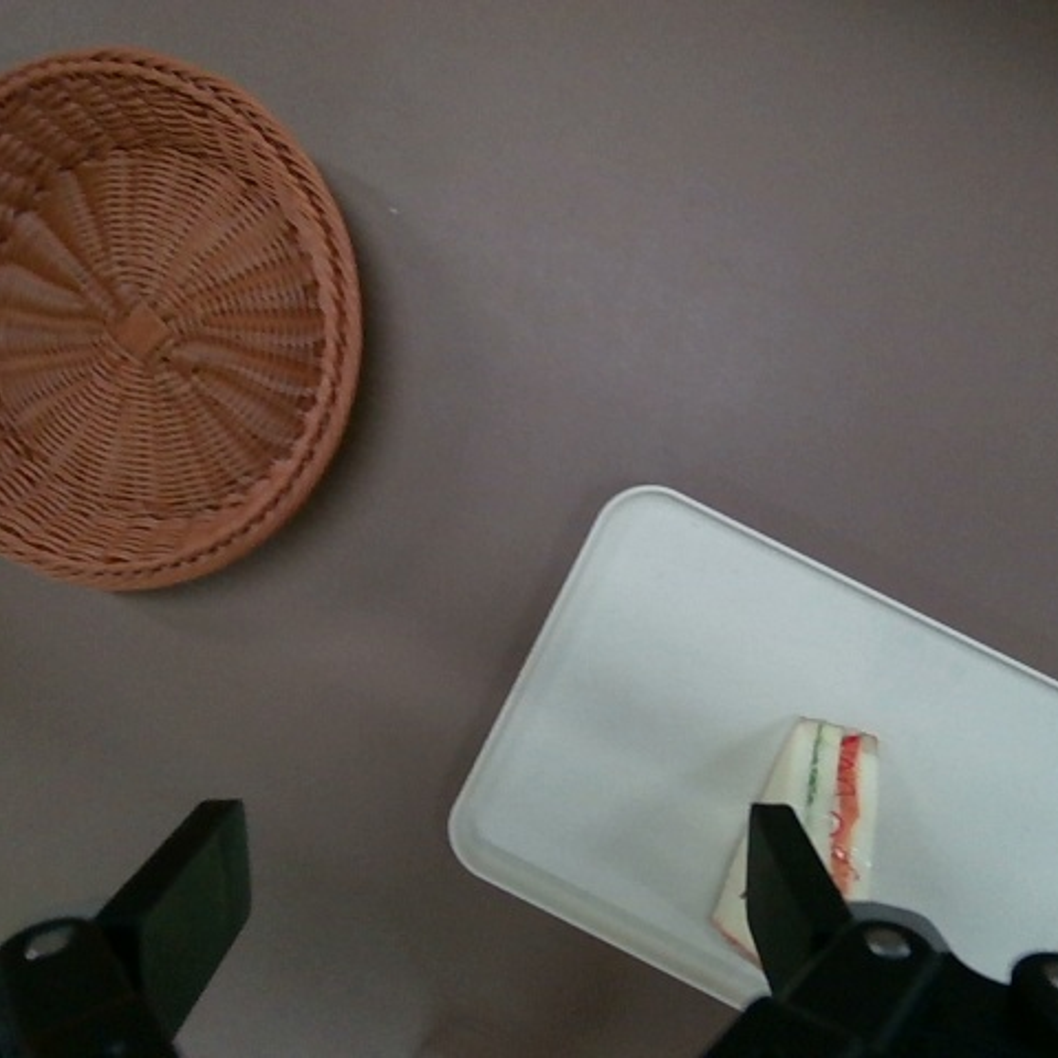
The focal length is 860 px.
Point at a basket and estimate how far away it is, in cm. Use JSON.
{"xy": [111, 318], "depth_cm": 50.9}
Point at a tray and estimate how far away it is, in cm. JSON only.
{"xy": [629, 726], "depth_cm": 51.9}
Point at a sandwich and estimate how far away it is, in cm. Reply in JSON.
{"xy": [827, 799], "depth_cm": 48.0}
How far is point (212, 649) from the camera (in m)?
0.540
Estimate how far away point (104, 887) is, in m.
0.564
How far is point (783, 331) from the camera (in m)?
0.491
